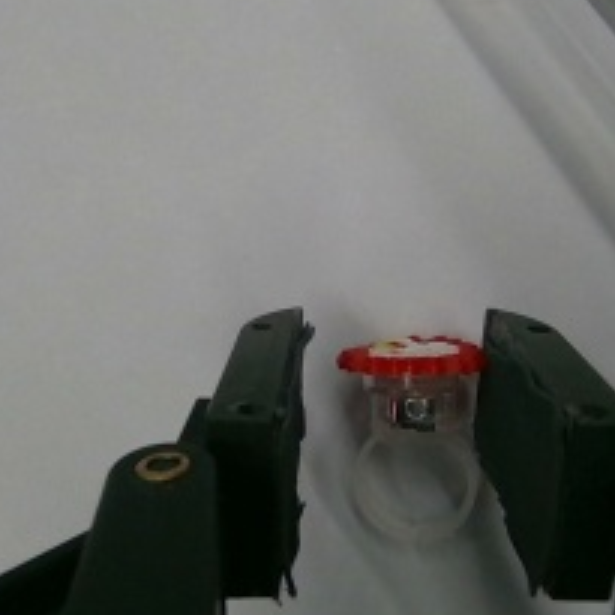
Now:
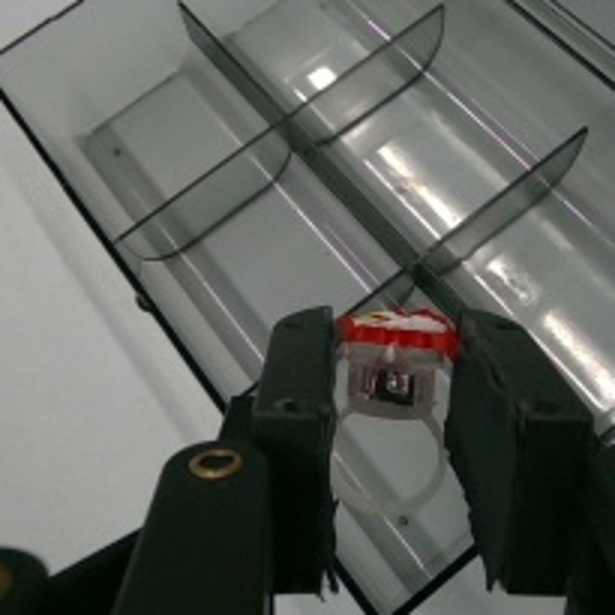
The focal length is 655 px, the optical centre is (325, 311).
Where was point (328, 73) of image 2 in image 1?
out of view
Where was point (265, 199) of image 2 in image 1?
out of view
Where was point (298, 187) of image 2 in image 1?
out of view
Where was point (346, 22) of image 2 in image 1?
out of view
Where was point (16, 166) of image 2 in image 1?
out of view
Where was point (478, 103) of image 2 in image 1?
out of view
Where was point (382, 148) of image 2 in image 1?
out of view
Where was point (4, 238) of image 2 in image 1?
out of view
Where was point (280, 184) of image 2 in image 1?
out of view
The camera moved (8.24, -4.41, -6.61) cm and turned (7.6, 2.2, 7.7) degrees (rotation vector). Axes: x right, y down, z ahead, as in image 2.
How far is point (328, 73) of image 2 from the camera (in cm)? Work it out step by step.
Same point in image 1: out of view, so can't triangulate
Depth ≈ 22.0 cm
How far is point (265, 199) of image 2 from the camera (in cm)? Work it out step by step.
Same point in image 1: out of view, so can't triangulate
Depth ≈ 20.8 cm
